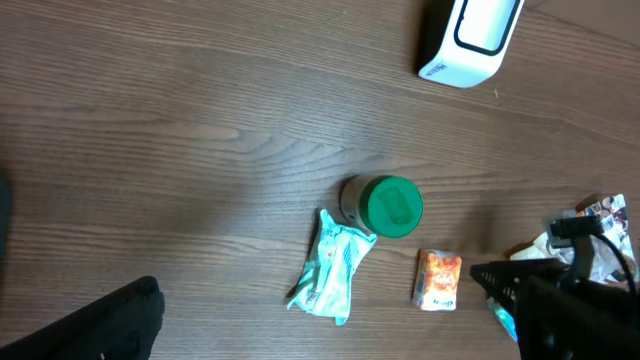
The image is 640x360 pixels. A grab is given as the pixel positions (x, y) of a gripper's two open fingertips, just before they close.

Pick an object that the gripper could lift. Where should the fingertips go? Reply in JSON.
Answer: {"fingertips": [[373, 241], [389, 167]]}

